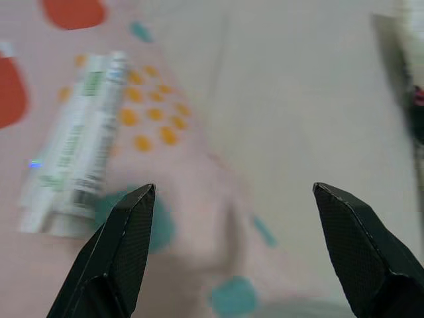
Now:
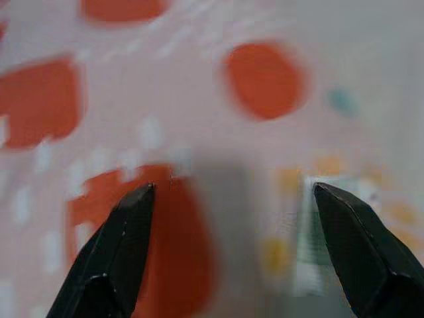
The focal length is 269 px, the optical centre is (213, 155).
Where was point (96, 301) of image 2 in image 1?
on the gripper
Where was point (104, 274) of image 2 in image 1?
on the gripper
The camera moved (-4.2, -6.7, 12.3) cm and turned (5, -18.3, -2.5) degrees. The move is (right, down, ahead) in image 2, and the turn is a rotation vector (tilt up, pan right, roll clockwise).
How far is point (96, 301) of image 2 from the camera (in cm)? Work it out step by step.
Same point in image 1: it moves with the camera, so can't triangulate
Estimated depth ≈ 6.8 cm
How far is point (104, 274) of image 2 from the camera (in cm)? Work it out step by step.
Same point in image 1: it moves with the camera, so can't triangulate
Estimated depth ≈ 6.6 cm
